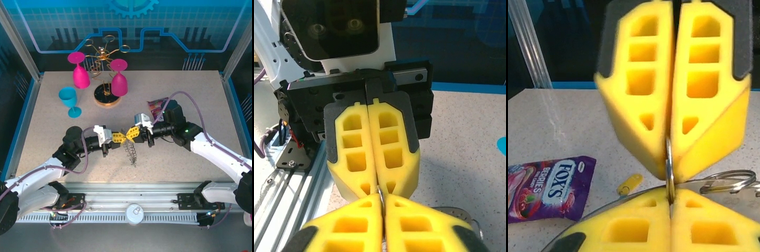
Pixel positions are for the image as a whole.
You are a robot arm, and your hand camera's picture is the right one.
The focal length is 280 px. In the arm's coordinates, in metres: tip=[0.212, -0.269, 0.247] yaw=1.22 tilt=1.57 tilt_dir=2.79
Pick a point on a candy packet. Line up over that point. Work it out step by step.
Candy packet: pixel (526, 190)
Where the gripper would land: (671, 205)
Offset right in the picture ~ -0.234 m
Offset up in the picture ~ 0.227 m
Picture right, in the arm's axes = (cos(yaw), sin(yaw)) = (cos(1.22), sin(1.22)) = (0.344, 0.939)
Picture up, in the arm's axes = (-sin(yaw), cos(yaw)) = (-0.939, 0.344)
Move = offset right * picture right + offset up * picture up = -0.234 * (0.344, 0.939) + 0.227 * (-0.939, 0.344) = (-0.294, -0.142) m
Goal = tip + move = (0.212, -0.269) + (-0.294, -0.142) = (-0.082, -0.411) m
Distance to move = sqrt((-0.294)**2 + (-0.142)**2) = 0.326 m
Lined up to begin with (within 0.02 m)? 0.326 >= 0.02, so no
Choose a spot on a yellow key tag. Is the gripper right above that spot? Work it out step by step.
Yellow key tag: pixel (630, 183)
Where the gripper would land: (671, 205)
Offset right in the picture ~ -0.090 m
Offset up in the picture ~ 0.261 m
Picture right, in the arm's axes = (cos(yaw), sin(yaw)) = (cos(1.22), sin(1.22)) = (0.344, 0.939)
Picture up, in the arm's axes = (-sin(yaw), cos(yaw)) = (-0.939, 0.344)
Move = offset right * picture right + offset up * picture up = -0.090 * (0.344, 0.939) + 0.261 * (-0.939, 0.344) = (-0.276, 0.005) m
Goal = tip + move = (0.212, -0.269) + (-0.276, 0.005) = (-0.064, -0.264) m
Distance to move = sqrt((-0.276)**2 + 0.005**2) = 0.276 m
Lined up (within 0.02 m)? 0.276 >= 0.02, so no
